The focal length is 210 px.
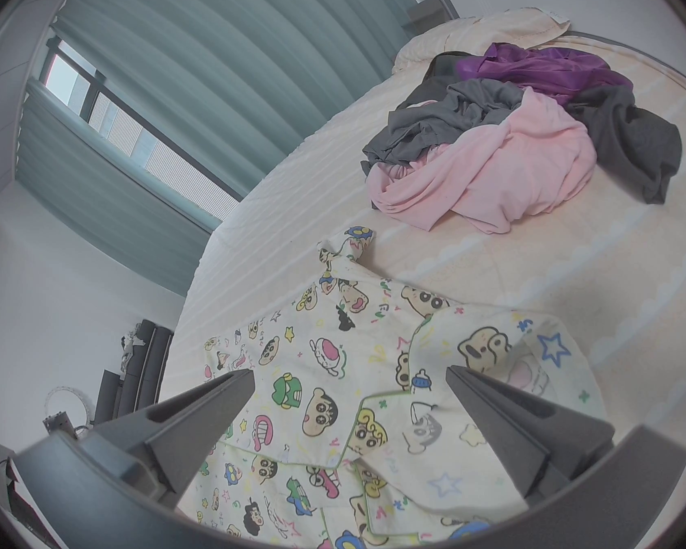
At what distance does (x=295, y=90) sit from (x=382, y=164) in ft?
3.904

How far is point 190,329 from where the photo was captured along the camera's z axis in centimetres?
67.8

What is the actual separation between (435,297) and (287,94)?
1436mm

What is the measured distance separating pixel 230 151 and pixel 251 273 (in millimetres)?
1231

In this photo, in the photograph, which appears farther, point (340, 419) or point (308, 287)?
point (308, 287)

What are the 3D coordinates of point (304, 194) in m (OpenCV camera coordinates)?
(-0.110, -0.225, 0.561)

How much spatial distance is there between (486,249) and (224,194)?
187.2 centimetres

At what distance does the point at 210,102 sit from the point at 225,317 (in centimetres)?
137.5

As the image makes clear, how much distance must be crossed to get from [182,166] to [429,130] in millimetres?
1873

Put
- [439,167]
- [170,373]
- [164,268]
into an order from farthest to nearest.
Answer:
[164,268] → [170,373] → [439,167]

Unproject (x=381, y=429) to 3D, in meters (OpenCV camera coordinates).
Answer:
(0.034, 0.138, 0.160)

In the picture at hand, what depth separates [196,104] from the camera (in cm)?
93.0

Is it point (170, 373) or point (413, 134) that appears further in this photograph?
point (170, 373)

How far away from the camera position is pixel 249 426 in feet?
0.846

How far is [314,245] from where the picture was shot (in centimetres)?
39.1

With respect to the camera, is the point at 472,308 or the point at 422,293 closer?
the point at 472,308

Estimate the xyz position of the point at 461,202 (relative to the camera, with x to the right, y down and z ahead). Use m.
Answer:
(0.128, -0.077, 0.201)

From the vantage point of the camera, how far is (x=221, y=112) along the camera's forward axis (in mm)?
1006

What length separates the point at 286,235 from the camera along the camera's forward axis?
1.613 feet

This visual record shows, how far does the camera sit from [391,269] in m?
0.254

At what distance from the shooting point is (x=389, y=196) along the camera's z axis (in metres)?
0.265

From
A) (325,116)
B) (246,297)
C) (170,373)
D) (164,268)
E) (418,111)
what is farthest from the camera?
(164,268)

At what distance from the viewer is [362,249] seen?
0.278 metres
